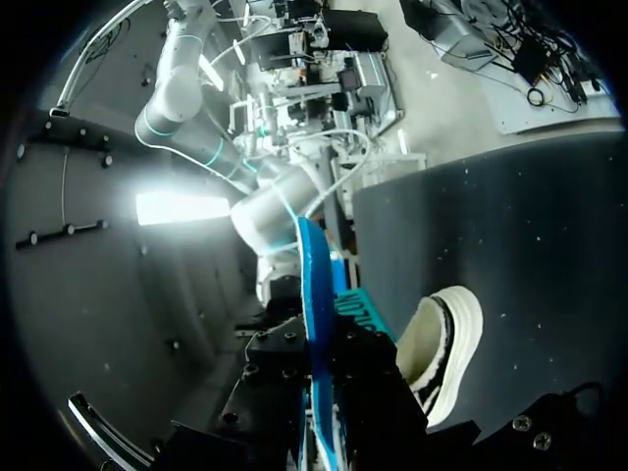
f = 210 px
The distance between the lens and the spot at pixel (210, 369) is 112.1 inches.
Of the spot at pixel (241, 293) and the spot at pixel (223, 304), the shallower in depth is the spot at pixel (223, 304).
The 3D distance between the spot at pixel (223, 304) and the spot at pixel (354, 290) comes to 154.8 inches.
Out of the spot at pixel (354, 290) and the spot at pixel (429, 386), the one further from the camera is the spot at pixel (354, 290).
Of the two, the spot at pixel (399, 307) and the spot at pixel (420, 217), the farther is the spot at pixel (399, 307).
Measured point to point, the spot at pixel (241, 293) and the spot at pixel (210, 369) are 85.6 inches apart.
